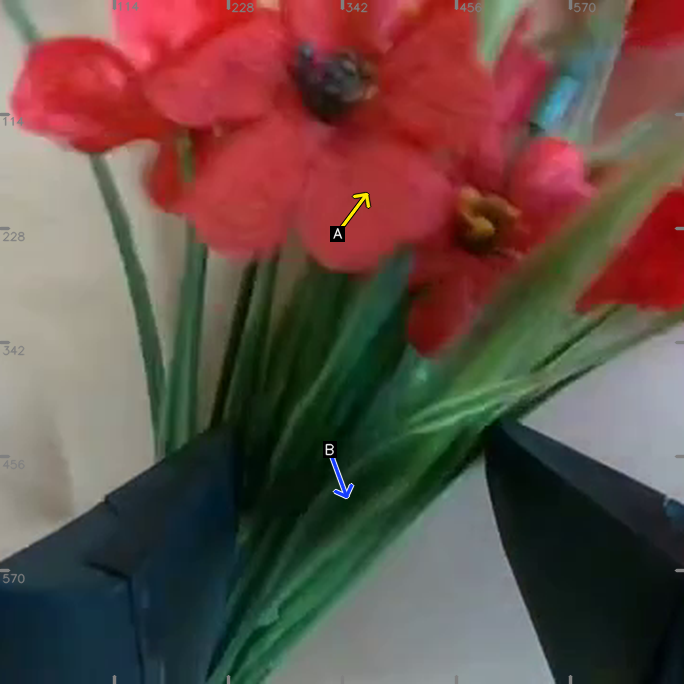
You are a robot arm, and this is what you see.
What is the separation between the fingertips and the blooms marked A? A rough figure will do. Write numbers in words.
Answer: Four centimetres.
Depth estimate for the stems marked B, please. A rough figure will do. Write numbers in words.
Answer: Ten centimetres.
